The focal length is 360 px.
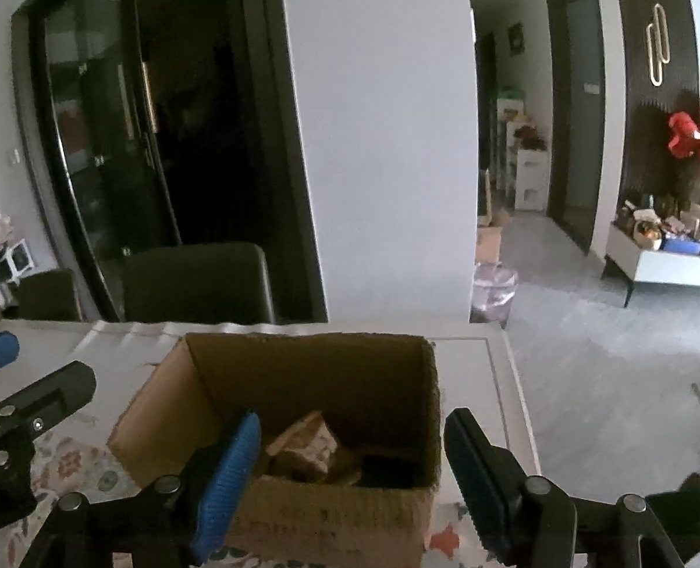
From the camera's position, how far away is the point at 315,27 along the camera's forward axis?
94.4 centimetres

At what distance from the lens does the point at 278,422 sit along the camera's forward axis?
35.2 centimetres

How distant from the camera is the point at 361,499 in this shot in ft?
0.536

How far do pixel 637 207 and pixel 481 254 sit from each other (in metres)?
1.119

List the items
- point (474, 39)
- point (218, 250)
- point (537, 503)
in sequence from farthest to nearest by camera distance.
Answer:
point (474, 39)
point (218, 250)
point (537, 503)

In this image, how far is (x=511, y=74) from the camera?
3291 mm

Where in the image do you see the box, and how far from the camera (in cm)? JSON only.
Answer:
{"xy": [330, 520], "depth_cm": 18.0}

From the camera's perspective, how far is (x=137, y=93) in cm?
119.3

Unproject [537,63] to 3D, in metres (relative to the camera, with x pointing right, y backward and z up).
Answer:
(1.759, -2.607, 2.152)

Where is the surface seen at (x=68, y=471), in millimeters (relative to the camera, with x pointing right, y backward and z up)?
(-386, -324, -243)

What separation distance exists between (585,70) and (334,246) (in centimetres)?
246.8

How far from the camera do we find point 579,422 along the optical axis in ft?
3.608

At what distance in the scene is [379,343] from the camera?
0.955 ft

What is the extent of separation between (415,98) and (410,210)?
0.394m

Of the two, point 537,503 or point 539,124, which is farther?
point 539,124

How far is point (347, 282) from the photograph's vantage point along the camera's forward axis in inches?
55.54

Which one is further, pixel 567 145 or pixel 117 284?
pixel 567 145

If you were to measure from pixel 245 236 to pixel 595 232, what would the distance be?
2.235 meters
